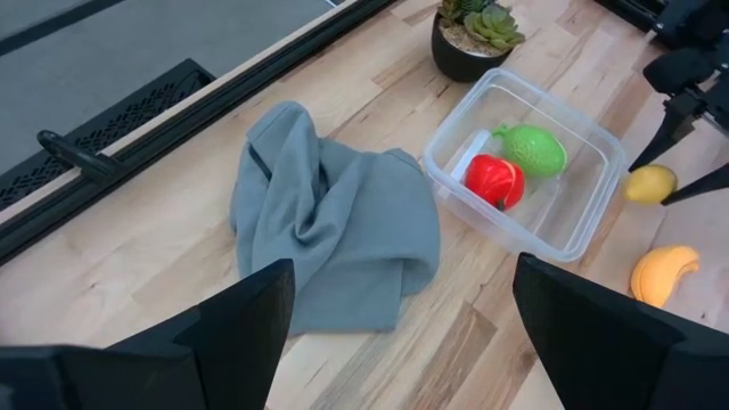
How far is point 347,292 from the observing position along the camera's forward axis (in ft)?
1.031

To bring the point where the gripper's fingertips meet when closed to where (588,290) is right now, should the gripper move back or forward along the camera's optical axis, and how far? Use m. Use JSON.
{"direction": "back", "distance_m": 0.031}

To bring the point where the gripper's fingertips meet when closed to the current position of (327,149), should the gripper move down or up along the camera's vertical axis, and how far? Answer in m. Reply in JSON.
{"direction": "up", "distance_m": 0.080}

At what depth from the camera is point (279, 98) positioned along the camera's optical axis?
1.392 ft

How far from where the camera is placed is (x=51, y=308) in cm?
30.0

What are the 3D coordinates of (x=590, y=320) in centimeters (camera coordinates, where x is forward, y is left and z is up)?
(7.3, -4.5, -2.2)

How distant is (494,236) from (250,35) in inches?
62.23

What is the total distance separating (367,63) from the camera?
1.538 feet

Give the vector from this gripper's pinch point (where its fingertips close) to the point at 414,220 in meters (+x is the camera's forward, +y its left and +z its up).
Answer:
(0.223, -0.031, 0.009)

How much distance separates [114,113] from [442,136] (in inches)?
25.27

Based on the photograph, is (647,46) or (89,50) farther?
(89,50)

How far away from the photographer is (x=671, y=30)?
565 millimetres

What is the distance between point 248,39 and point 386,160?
1.504m

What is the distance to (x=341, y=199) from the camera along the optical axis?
305 millimetres

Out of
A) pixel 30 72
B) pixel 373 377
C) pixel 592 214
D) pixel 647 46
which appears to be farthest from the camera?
pixel 30 72

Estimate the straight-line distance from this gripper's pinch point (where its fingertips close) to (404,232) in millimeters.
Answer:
216

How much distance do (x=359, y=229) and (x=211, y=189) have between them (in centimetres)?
15.8

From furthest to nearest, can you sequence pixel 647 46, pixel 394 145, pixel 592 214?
pixel 647 46 → pixel 394 145 → pixel 592 214

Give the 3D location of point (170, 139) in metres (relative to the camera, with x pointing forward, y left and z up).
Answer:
(0.367, 0.198, 0.070)

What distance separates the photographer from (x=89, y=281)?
312 millimetres

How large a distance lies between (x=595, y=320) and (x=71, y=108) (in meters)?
1.710

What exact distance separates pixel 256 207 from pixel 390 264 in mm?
128

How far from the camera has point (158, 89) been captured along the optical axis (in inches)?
28.13

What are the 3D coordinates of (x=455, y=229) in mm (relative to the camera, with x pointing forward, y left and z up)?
(387, -91, -21)

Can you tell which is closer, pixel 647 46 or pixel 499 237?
pixel 499 237

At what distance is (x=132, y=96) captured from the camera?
704 millimetres

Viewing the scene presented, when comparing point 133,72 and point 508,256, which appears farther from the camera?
point 133,72
